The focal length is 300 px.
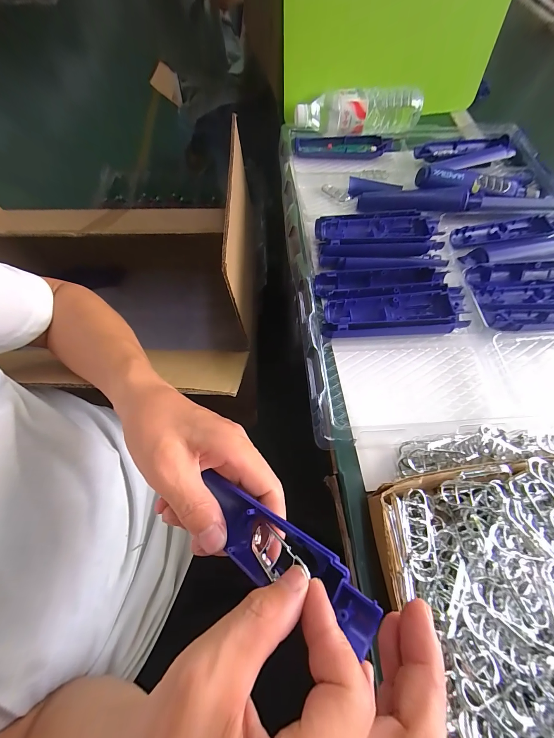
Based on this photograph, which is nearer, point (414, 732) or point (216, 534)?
point (414, 732)

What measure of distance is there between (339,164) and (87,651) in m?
0.739

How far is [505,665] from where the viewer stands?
21.5cm

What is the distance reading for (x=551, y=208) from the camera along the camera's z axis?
0.462 meters

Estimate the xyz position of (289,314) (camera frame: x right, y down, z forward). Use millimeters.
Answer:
(44, -188, 1024)

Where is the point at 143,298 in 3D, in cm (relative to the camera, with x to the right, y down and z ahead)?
(-35.3, -18.7, 78.5)

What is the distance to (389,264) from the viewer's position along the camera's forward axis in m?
0.382

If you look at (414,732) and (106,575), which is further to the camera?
(106,575)

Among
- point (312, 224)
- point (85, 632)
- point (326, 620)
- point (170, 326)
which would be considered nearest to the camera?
point (326, 620)

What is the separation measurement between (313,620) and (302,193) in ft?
1.759

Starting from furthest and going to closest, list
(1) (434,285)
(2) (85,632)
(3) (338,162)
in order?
(3) (338,162) → (1) (434,285) → (2) (85,632)

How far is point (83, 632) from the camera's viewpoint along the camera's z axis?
0.260 metres

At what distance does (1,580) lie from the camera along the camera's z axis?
8.73 inches

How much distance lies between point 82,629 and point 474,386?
456 millimetres

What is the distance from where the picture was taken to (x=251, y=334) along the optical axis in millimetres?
1078

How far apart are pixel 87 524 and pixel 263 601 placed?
0.220m

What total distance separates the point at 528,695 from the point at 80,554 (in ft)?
1.194

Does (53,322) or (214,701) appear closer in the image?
(214,701)

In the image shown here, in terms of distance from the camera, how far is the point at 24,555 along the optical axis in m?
0.236

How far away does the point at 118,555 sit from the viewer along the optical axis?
294 mm

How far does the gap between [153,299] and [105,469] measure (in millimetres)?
580

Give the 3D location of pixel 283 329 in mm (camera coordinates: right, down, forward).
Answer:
(24, -142, 1054)

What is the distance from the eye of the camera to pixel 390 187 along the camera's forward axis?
479 mm
